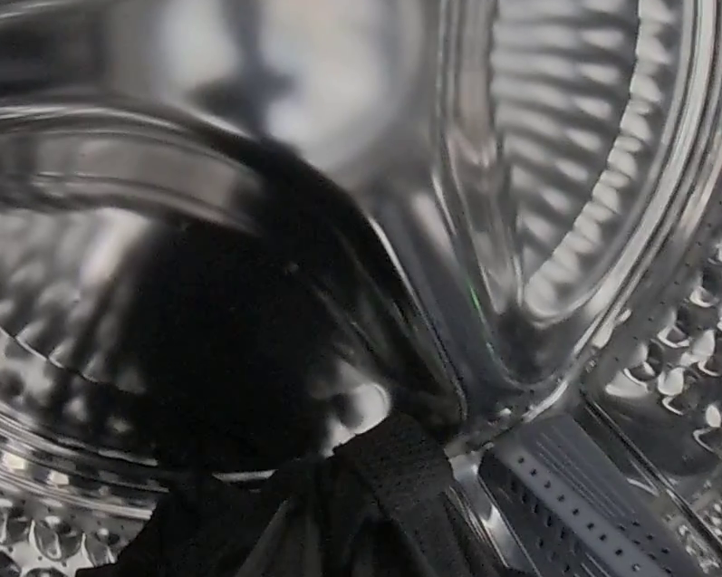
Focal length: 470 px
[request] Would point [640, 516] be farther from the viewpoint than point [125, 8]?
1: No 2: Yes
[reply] 2: Yes
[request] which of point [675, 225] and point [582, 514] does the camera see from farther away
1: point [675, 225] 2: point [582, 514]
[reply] 1: point [675, 225]
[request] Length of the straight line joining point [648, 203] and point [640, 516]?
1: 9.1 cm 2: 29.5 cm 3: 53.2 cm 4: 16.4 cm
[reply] 4: 16.4 cm
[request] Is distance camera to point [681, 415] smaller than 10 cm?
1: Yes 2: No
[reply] 2: No
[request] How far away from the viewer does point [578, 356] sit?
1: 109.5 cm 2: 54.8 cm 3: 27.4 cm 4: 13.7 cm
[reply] 3: 27.4 cm
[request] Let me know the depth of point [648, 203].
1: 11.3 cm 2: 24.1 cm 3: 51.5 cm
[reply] 2: 24.1 cm
